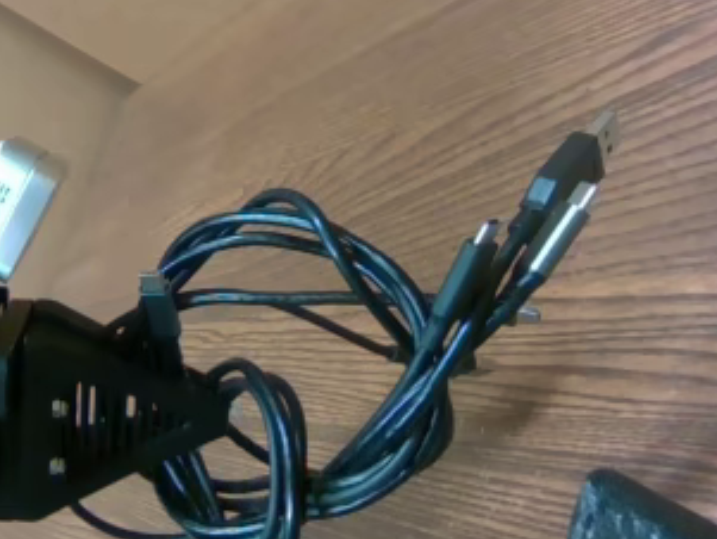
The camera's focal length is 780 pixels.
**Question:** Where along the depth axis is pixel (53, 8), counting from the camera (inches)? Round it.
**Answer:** 36 inches

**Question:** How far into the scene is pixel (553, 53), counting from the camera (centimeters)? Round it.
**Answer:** 43 centimeters

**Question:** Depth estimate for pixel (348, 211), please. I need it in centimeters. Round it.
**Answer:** 52 centimeters

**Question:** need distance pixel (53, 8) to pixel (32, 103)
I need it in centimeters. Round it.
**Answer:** 15 centimeters

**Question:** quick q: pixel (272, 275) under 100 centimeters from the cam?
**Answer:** yes

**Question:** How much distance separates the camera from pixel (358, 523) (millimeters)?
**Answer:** 398 millimeters

